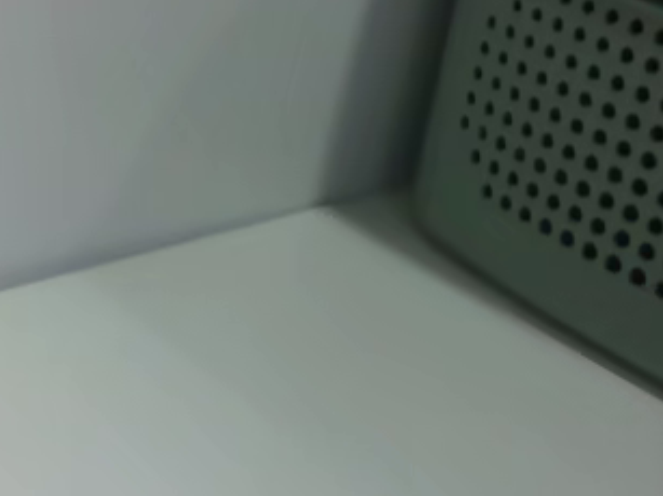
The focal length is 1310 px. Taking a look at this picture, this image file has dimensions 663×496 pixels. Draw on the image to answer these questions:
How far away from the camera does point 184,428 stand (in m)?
0.46

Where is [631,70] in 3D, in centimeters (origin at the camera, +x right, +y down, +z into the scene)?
(11.2, -6.7, 50.9)

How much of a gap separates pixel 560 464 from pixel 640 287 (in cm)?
8.7

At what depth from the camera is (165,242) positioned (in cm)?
56.5

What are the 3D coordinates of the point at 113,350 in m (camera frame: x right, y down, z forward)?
(-0.082, 0.039, 0.489)

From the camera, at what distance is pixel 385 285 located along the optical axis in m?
0.58

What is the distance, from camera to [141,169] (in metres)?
0.53

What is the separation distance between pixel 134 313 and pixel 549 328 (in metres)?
0.18

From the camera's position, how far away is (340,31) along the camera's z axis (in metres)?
0.57

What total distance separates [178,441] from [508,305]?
195 millimetres

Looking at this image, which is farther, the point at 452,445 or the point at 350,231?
the point at 350,231

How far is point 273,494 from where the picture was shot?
43.3 centimetres

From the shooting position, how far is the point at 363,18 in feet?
1.90

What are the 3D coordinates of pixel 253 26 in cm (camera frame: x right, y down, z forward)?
(-3.1, -9.0, 53.3)

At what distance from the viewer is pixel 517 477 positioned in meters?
0.47

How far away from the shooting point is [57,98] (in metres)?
0.48

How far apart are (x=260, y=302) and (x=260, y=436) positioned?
0.10 m

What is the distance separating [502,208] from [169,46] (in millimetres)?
163

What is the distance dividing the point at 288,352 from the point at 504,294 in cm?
12.8

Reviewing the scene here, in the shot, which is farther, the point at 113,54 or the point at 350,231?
the point at 350,231
